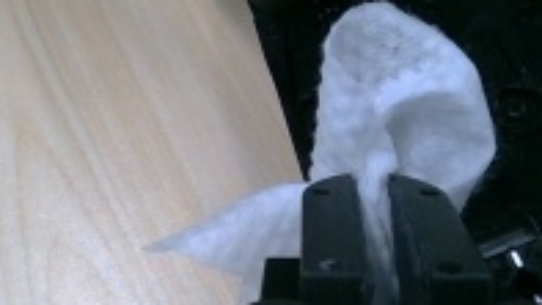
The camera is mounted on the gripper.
In this picture, how far from the camera is the spot at (45,92), in centimetres?
approximately 18.7 cm
Estimate the distance between the camera and the spot at (240,188). Give it in centimetres.
approximately 16.1 cm
Let me know whether the spot at (67,155) is farther from the camera than 30 cm. Reply YES or NO.
NO
What is the depth value of the spot at (268,86), in centimetres?
approximately 17.9 cm
Which is closest to the camera between the spot at (125,45) and the spot at (416,254)?
the spot at (416,254)
the spot at (111,61) further than 43 cm from cam
Reply YES or NO.
NO
